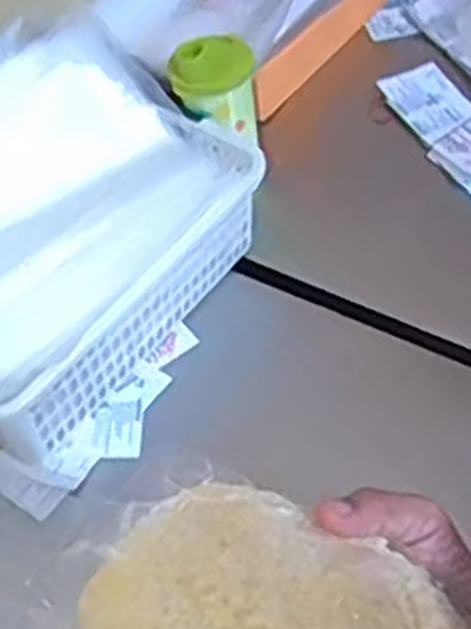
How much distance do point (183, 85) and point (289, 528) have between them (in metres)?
0.478

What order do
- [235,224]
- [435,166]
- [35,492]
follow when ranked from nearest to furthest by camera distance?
1. [35,492]
2. [235,224]
3. [435,166]

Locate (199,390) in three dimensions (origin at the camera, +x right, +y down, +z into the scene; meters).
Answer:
(-0.028, 0.061, 0.753)

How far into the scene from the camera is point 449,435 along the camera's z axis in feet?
2.305

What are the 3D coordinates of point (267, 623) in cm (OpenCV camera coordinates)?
(1.1, 11.0, 33.2)

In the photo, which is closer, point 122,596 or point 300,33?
point 122,596

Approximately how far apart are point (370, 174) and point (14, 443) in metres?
0.414

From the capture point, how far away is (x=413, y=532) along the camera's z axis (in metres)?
0.406

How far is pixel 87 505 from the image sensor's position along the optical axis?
69.7cm

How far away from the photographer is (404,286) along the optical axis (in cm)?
84.1

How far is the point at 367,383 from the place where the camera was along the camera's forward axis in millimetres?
739

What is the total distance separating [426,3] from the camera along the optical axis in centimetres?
102.0

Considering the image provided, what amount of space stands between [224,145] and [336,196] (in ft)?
0.531

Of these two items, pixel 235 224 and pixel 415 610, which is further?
pixel 235 224

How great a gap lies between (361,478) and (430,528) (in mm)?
297

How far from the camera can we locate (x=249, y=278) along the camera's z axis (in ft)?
2.630

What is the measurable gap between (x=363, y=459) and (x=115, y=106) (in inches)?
14.31

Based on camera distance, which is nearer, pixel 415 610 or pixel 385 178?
pixel 415 610

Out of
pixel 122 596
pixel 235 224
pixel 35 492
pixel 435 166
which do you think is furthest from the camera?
pixel 435 166

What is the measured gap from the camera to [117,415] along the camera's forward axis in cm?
73.3

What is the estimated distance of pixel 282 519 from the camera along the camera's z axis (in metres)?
0.394

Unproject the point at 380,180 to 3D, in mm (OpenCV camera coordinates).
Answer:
(138, -127, 893)

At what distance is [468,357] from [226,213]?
22.5cm
